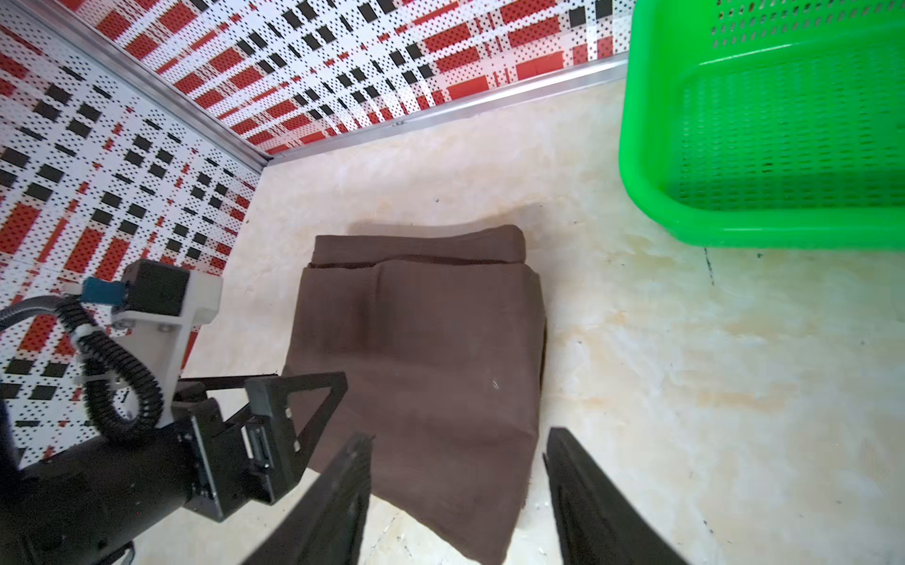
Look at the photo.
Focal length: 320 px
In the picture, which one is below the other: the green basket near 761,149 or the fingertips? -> the fingertips
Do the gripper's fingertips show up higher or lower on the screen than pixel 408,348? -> lower
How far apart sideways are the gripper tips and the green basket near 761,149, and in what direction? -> 28.2cm to the right
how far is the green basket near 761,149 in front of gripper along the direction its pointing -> 25.0cm
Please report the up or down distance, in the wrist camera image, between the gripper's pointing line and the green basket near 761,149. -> 5.7cm up
